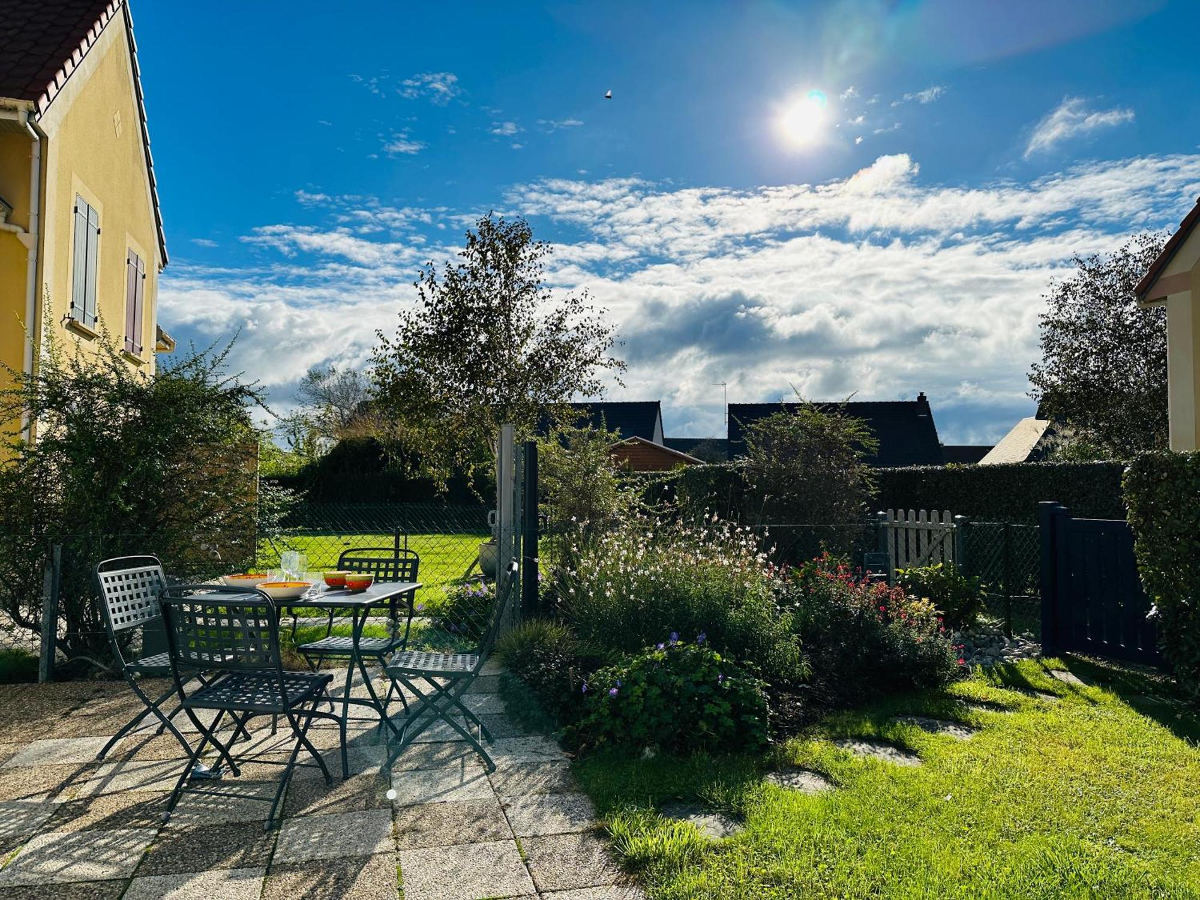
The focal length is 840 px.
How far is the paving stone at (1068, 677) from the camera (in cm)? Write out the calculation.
Edge pixels: (1050, 668), (1084, 685)
Actual size ≈ 31.0 cm
Size in pixels = √((1084 − 1050)² + (685 − 668)²) = 38 px
Depth = focal length × actual size ÷ size in pixels = 840 × 31.0 ÷ 38 = 685.3 cm
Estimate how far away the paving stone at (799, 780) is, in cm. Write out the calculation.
Edge pixels: (769, 773), (833, 789)
Actual size ≈ 33.4 cm
Size in pixels = √((833 − 769)² + (789 − 773)²) = 66 px
Depth = focal length × actual size ÷ size in pixels = 840 × 33.4 ÷ 66 = 425.1 cm
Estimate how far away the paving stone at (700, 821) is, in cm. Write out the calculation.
Edge pixels: (671, 804), (732, 835)
Actual size ≈ 30.7 cm
Size in pixels = √((732 − 671)² + (835 − 804)²) = 68 px
Depth = focal length × actual size ÷ size in pixels = 840 × 30.7 ÷ 68 = 379.2 cm
